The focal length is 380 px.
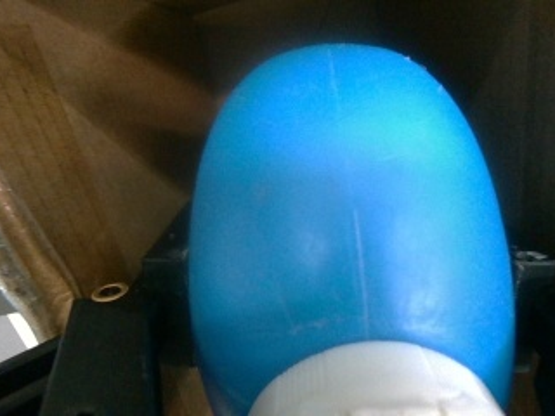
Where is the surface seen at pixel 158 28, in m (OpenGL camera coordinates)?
(-0.043, 0.065, -0.138)

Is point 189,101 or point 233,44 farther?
point 233,44

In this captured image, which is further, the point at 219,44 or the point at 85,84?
the point at 219,44

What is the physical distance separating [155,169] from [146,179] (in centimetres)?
1.2

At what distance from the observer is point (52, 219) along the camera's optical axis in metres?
0.07

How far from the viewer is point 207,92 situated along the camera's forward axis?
187 mm

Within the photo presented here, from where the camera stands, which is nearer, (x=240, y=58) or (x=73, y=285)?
(x=73, y=285)

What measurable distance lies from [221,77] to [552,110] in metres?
0.16

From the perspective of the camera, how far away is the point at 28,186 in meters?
0.06

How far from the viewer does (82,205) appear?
0.255ft

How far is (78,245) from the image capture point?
0.07m

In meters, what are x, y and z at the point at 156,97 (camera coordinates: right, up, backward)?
(-0.039, 0.035, -0.122)

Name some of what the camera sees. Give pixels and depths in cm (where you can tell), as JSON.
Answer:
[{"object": "brown cardboard walls", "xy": [47, 163], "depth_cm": 7.0}, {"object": "blue plastic bottle", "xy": [351, 234]}, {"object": "white cap", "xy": [377, 385]}]

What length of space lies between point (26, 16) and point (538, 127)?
0.329 feet

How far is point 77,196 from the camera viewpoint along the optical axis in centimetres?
7.6

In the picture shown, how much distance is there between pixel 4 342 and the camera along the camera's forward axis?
31.8 centimetres

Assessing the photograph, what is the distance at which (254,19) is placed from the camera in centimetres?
19.1

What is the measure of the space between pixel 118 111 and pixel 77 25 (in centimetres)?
2.1
